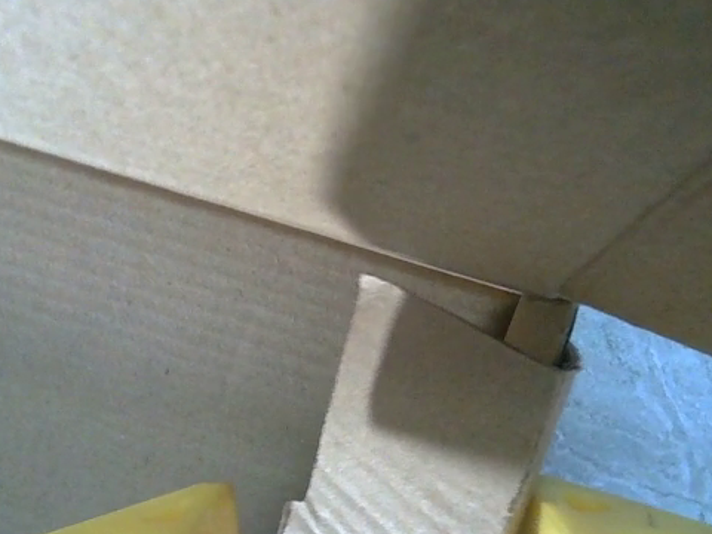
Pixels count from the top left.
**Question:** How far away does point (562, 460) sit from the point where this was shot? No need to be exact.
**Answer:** 5 inches

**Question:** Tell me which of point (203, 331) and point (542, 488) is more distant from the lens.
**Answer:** point (203, 331)

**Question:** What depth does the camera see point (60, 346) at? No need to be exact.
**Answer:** 5 inches

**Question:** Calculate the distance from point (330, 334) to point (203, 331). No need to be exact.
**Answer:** 1 inch

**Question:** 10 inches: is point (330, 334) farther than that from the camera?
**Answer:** no

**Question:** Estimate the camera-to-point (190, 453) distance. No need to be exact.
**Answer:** 5 inches

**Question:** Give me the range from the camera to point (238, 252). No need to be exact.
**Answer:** 5 inches

